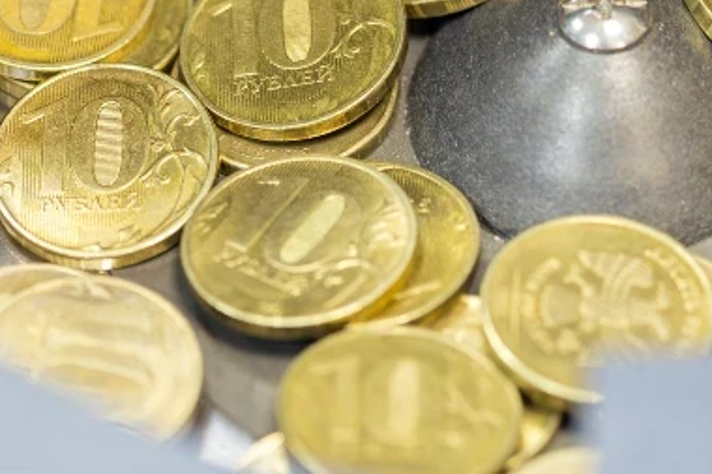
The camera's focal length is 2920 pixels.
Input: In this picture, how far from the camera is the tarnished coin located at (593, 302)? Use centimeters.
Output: The tarnished coin located at (593, 302) appears at a camera distance of 27.0 cm.
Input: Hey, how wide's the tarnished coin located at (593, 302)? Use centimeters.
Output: The real width of the tarnished coin located at (593, 302) is roughly 2.1 cm.
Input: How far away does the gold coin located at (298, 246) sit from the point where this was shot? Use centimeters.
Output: The z-distance from the camera to the gold coin located at (298, 246) is 27.7 cm.
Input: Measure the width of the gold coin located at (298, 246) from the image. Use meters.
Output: Measured across, the gold coin located at (298, 246) comes to 0.023 m.
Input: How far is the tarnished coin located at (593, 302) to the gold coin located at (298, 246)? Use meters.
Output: The tarnished coin located at (593, 302) and the gold coin located at (298, 246) sit about 0.029 m from each other.
